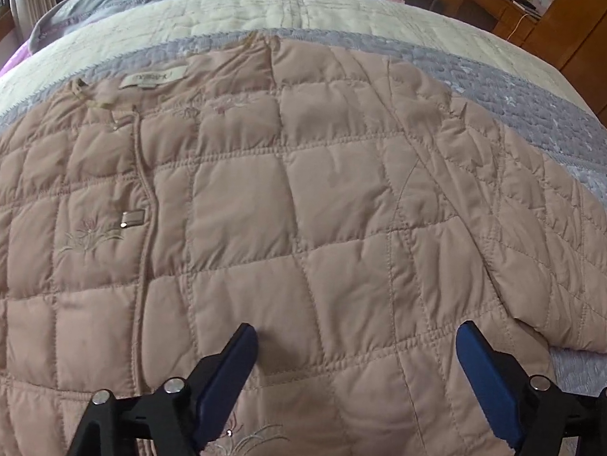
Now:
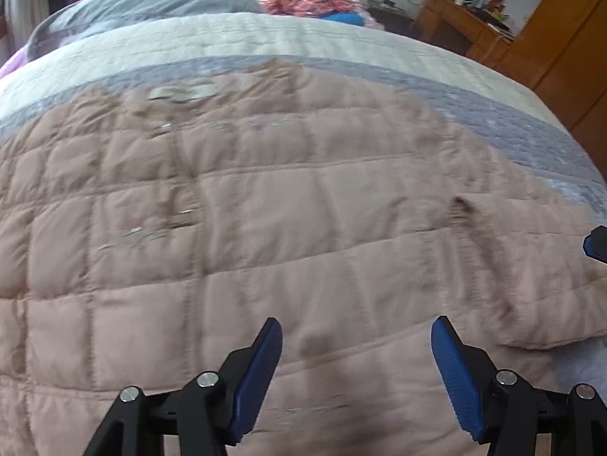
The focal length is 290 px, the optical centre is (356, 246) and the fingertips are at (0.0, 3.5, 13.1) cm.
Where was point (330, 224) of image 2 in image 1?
[286, 222]
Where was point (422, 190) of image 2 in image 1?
[410, 177]
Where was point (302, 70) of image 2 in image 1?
[279, 42]
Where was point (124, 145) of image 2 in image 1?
[88, 140]
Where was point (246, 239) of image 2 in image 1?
[190, 240]
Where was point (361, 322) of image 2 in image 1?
[314, 342]
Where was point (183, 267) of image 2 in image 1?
[129, 271]
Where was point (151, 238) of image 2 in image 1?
[102, 240]
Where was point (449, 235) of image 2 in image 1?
[438, 234]
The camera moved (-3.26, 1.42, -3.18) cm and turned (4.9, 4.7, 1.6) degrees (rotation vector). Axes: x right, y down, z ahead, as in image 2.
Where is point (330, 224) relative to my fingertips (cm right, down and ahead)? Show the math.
Match in image 1: (286, 222)
Lens distortion: small
With the camera's turn undone = (286, 222) rotated by (-4.9, -4.7, -1.6) degrees = (260, 249)
Disparity in x = 260 − 330 = -70 px
Pixels from centre = 260 − 356 = -96 px
Depth = (focal length × move right − pixels from centre × move ahead) ÷ disparity = (290 × (-3.26) − (-96) × (-3.18)) ÷ (-70) = (-945.4 − 305.28) ÷ (-70) = -1250.68 ÷ (-70) = 17.9 cm
Right of the camera = (x − centre x) × depth ÷ focal length = (330 − 356) × 17.9 ÷ 290 = -1.6 cm
Down from the camera = (y − centre y) × depth ÷ focal length = (224 − 246) × 17.9 ÷ 290 = -1.4 cm
From the fingertips = (right, down, depth) − fingertips = (-1.6, -1.4, 17.9) − (0.0, 3.5, 13.1) = (-1.6, -4.9, 4.8) cm
Between the fingers? no
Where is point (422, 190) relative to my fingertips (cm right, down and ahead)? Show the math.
Match in image 1: (410, 177)
Lens distortion: small
With the camera's turn undone = (410, 177) rotated by (-4.9, -4.7, -1.6) degrees = (383, 202)
Disparity in x = 383 − 422 = -39 px
Pixels from centre = 383 − 356 = 27 px
Depth = (focal length × move right − pixels from centre × move ahead) ÷ disparity = (290 × (-3.26) − 27 × (-3.18)) ÷ (-39) = (-945.4 − (-85.86)) ÷ (-39) = -859.54 ÷ (-39) = 22.0 cm
Right of the camera ≈ 5.1 cm
Down from the camera ≈ -4.4 cm
From the fingertips = (right, down, depth) − fingertips = (5.1, -4.4, 22.0) − (0.0, 3.5, 13.1) = (5.1, -7.9, 8.9) cm
Between the fingers? no
